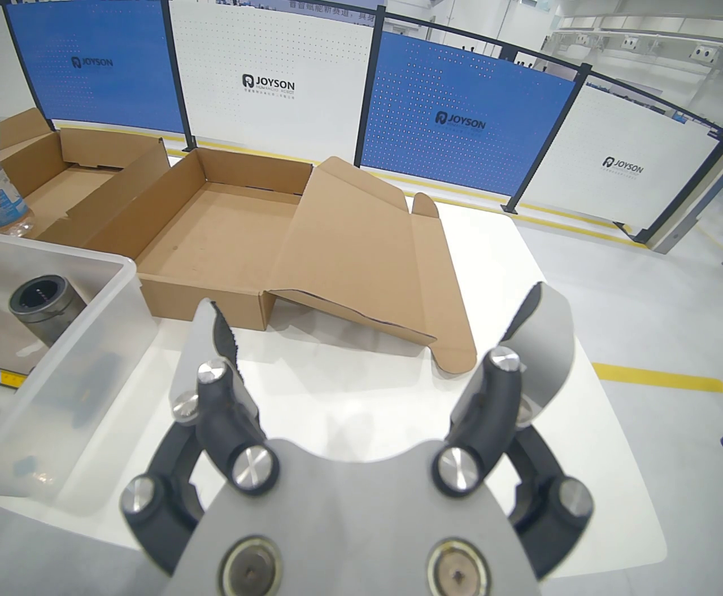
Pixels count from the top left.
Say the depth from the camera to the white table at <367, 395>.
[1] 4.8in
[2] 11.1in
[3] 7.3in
[2]
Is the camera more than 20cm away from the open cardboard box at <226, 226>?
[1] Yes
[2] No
[1]
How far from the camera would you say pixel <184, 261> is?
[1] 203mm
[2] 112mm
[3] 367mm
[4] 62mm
[3]
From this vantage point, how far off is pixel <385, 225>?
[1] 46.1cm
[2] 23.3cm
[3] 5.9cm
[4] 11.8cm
[1]
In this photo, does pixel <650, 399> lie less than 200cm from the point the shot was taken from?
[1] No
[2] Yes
[2]
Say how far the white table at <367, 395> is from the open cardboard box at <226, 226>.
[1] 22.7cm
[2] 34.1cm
[2]
